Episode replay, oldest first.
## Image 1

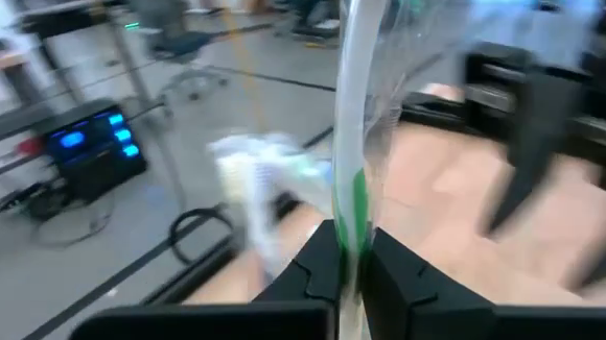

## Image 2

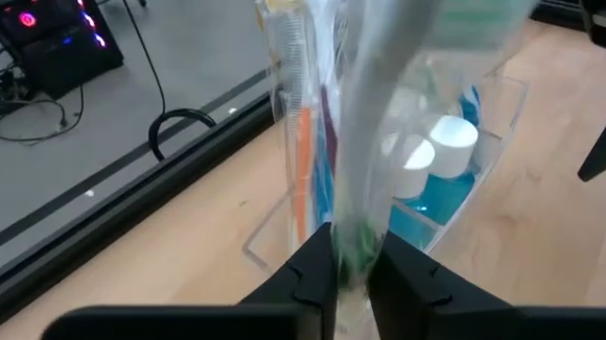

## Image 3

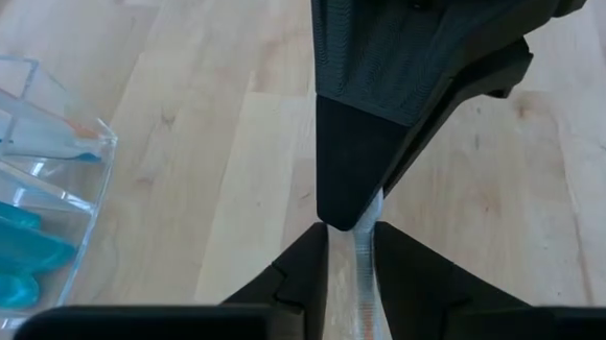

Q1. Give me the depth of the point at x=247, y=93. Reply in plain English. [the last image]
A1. Maybe 25.9 centimetres.

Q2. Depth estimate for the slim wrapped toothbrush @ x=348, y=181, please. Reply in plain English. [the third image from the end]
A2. Its depth is about 8.4 centimetres.

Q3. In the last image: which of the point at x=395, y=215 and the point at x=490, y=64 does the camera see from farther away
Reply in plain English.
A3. The point at x=395, y=215 is the farther one.

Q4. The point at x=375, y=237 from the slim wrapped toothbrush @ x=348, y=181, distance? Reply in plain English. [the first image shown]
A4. 1.8 centimetres or so.

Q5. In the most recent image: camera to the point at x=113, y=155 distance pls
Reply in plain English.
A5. 24.3 centimetres or so.

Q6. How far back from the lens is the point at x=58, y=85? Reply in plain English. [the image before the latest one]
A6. Looks like 191.1 centimetres.

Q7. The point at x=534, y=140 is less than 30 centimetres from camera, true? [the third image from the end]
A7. yes

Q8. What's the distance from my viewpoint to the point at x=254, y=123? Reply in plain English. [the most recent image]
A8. The point at x=254, y=123 sits about 24.9 centimetres away.

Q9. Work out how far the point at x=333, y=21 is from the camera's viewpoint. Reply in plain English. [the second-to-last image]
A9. Close to 10.9 centimetres.

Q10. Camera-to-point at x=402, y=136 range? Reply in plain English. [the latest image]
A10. 8.4 centimetres or so.

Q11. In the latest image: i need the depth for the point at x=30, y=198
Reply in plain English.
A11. Depth: 22.8 centimetres.

